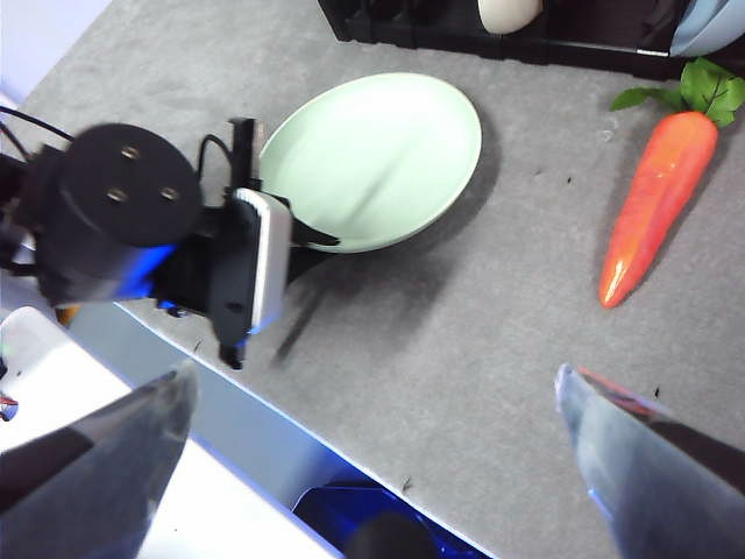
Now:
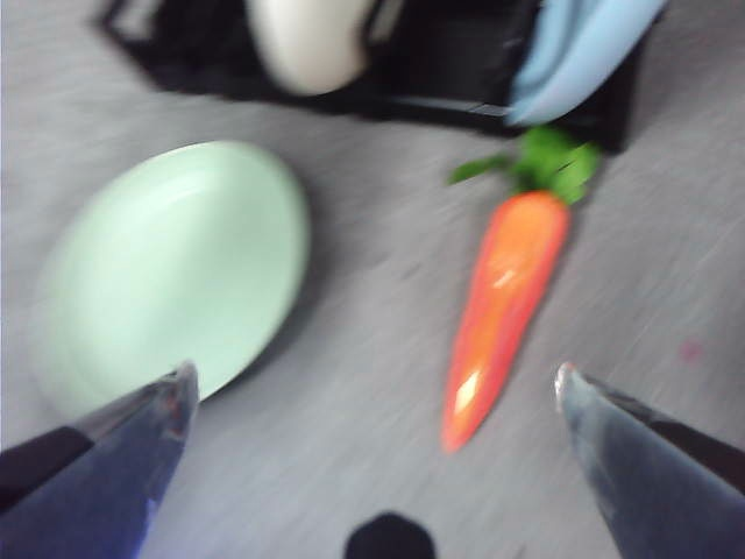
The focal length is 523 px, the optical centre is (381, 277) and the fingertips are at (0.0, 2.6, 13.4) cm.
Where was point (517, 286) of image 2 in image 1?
[670, 187]
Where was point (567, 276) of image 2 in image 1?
[712, 189]
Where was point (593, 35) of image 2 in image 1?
out of view
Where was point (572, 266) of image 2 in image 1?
[717, 181]
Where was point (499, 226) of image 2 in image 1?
[658, 137]
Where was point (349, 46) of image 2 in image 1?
out of view
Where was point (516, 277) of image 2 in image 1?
[670, 180]
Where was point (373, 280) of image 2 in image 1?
[533, 186]
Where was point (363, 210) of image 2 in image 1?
[527, 132]
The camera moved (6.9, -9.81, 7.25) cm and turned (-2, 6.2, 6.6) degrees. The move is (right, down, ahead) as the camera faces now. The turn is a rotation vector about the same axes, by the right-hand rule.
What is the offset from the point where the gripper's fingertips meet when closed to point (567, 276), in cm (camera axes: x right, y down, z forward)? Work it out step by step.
Match in image 1: (712, 189)
Lens distortion: small
With the camera's turn undone = (712, 189) rotated by (2, -6.2, -6.6) degrees = (627, 143)
Parallax in y = 143 - 276 = -133 px
Pixels from centre = 143 - 277 = -134 px
Depth = (focal length * move down - pixels from centre * move ahead) / parallax = (523 * (-9.81) - (-134) * 7.25) / (-133) = (-5130.63 - (-971.5)) / (-133) = -4159.13 / (-133) = 31.3 cm
Right of the camera = (x - centre x) * depth / focal length = (567 - 381) * 31.3 / 523 = 11.1 cm
Down from the camera = (y - centre y) * depth / focal length = (276 - 277) * 31.3 / 523 = -0.1 cm
Offset = (right, down, depth) - fingertips = (11.1, -0.1, 31.3) - (0.0, 2.6, 13.4) = (11.1, -2.7, 17.9) cm
Would the fingertips close on that exact spot? no
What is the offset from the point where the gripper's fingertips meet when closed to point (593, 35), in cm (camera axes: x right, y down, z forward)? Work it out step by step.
Match in image 1: out of view, so can't triangulate
Depth: about 22.4 cm
Right of the camera = (x - centre x) * depth / focal length = (593 - 381) * 22.4 / 523 = 9.1 cm
Down from the camera = (y - centre y) * depth / focal length = (35 - 277) * 22.4 / 523 = -10.4 cm
Offset = (right, down, depth) - fingertips = (9.1, -10.4, 22.4) - (0.0, 2.6, 13.4) = (9.1, -13.0, 9.0) cm
Would the fingertips close on that exact spot? no
